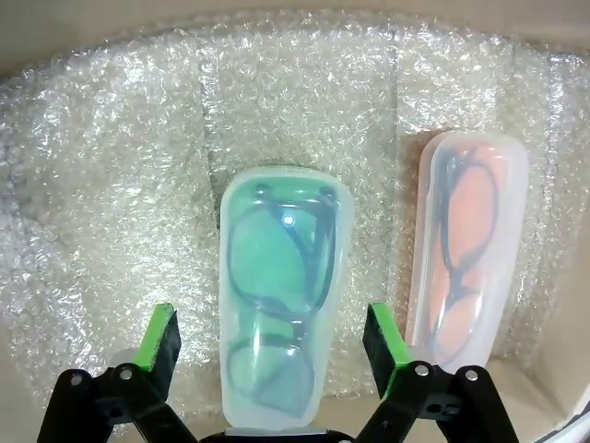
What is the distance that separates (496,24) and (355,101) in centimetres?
8.4

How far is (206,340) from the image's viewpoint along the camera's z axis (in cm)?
18.7

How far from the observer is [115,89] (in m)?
0.131

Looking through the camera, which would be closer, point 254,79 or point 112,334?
point 254,79

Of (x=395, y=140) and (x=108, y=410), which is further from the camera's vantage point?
(x=395, y=140)

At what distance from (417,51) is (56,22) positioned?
6.20 inches

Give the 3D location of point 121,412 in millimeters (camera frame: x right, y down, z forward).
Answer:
(-55, 58, 84)

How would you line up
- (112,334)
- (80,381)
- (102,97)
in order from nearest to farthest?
1. (80,381)
2. (102,97)
3. (112,334)

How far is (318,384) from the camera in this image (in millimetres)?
189

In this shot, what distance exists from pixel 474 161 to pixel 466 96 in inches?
1.49

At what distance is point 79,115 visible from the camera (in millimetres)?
133

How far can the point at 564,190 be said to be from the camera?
0.158 meters

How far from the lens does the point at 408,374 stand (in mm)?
95

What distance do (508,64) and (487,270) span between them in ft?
0.389

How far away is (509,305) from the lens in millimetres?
200

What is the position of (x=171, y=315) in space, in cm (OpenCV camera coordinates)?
(-5.0, 3.5, 12.5)

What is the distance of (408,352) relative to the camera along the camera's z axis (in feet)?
0.352
